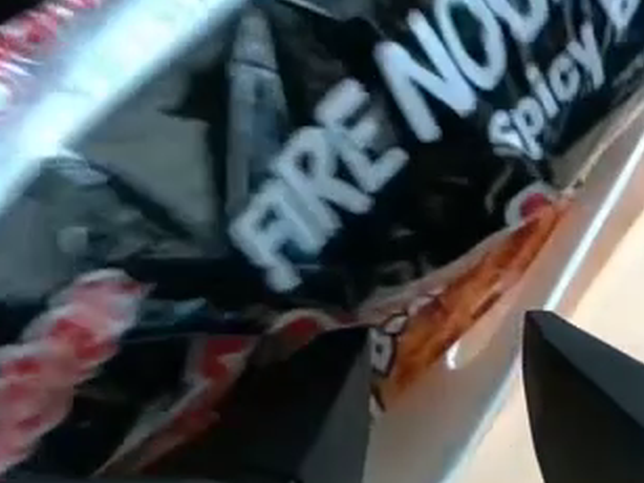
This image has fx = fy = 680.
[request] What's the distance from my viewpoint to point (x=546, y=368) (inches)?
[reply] 3.5 in
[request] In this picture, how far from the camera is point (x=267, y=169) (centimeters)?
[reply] 6.9 cm
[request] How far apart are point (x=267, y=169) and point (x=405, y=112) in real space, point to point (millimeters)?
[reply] 16 mm
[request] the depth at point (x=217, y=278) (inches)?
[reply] 2.9 in
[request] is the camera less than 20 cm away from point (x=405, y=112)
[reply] yes
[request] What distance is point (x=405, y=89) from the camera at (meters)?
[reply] 0.071 m
